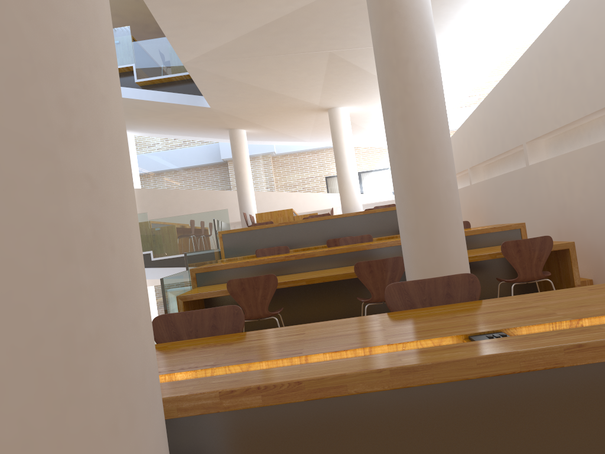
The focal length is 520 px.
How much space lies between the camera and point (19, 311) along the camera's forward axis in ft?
2.53

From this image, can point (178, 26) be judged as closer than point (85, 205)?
No

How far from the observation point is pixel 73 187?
84 centimetres

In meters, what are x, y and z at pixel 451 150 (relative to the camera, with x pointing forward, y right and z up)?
(3.51, 1.00, 0.51)

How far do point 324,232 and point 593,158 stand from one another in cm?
396

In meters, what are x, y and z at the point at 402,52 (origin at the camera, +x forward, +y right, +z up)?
(3.43, 0.65, 1.14)

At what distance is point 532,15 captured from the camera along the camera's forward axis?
5.59m

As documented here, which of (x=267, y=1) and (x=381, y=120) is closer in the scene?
(x=267, y=1)

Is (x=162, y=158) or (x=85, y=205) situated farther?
(x=162, y=158)

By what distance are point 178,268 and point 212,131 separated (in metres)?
4.72

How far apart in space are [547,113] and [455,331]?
4572 millimetres

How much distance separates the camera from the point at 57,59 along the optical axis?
841 millimetres

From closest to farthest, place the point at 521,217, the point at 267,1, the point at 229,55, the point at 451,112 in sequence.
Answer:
the point at 267,1
the point at 521,217
the point at 229,55
the point at 451,112

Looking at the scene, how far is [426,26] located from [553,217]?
9.74 feet

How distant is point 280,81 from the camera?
8.44 metres

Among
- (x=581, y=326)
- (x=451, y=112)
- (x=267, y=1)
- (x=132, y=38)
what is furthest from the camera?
(x=132, y=38)

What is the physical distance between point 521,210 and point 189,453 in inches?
233

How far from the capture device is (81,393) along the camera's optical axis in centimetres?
81

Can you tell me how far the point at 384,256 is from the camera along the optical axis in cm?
493

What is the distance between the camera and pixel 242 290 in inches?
155

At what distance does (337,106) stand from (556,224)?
5.91 metres

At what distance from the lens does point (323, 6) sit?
5699 mm

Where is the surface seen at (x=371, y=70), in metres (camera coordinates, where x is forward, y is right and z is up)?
(8.07, 1.07, 2.41)
